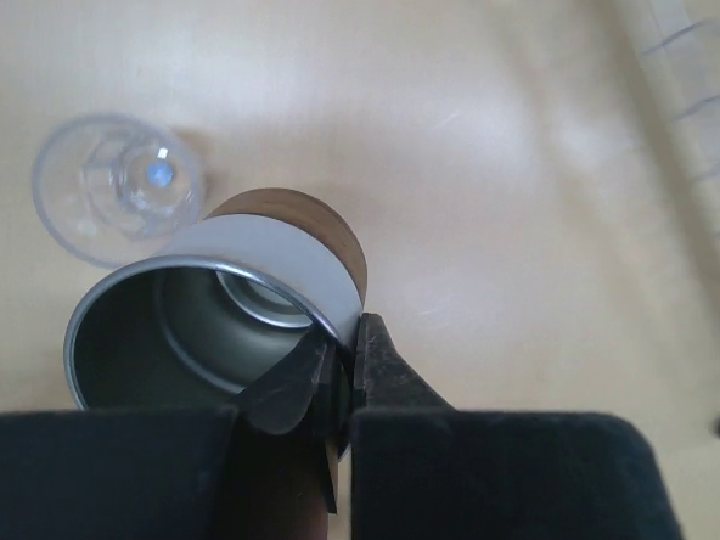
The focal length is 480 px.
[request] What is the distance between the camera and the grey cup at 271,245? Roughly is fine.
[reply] ~12 centimetres.
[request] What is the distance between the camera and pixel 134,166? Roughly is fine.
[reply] ~26 centimetres.
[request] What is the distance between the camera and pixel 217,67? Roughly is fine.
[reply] ~25 centimetres.
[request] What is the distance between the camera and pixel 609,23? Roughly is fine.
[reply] ~27 centimetres.
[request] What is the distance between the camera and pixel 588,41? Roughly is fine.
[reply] ~27 centimetres.
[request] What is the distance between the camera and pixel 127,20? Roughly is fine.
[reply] ~24 centimetres.
